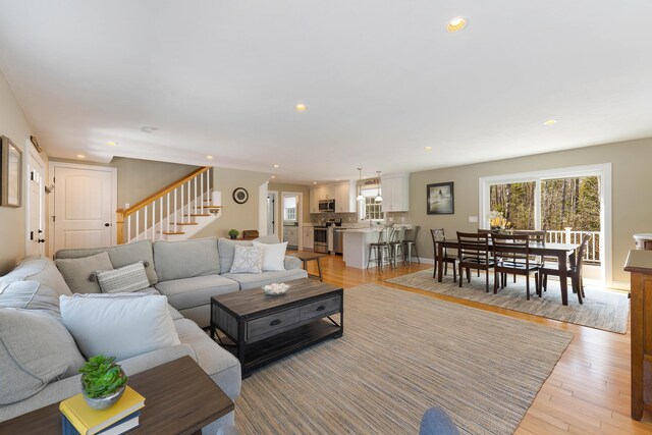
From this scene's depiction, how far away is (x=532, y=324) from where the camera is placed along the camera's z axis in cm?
312

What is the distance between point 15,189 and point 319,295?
2829 mm

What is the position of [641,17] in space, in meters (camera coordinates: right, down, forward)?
(1.80, -1.14, 1.62)

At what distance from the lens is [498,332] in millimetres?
2904

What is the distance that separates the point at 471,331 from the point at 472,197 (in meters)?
4.01

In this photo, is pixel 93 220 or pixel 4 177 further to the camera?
pixel 93 220

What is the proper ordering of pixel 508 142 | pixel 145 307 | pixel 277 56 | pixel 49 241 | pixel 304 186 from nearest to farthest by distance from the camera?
1. pixel 145 307
2. pixel 277 56
3. pixel 508 142
4. pixel 49 241
5. pixel 304 186

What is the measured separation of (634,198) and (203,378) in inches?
242

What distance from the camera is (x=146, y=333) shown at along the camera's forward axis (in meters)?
1.32

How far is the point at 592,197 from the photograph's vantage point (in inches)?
194

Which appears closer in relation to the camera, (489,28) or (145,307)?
(145,307)

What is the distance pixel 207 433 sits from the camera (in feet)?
4.22

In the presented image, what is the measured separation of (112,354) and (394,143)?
411cm

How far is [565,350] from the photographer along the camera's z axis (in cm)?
255

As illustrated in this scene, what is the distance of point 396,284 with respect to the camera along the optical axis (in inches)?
194

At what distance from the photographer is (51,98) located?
2695mm

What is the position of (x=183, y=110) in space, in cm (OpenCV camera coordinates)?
(-152, -114, 303)

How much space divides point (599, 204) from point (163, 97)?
21.7ft

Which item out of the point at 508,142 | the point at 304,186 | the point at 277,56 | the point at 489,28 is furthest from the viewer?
the point at 304,186

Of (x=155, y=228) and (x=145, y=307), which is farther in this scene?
(x=155, y=228)

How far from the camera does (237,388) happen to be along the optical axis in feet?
4.99

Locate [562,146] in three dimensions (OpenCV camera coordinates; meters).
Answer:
(3.86, -1.16, 4.62)

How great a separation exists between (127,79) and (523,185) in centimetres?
652
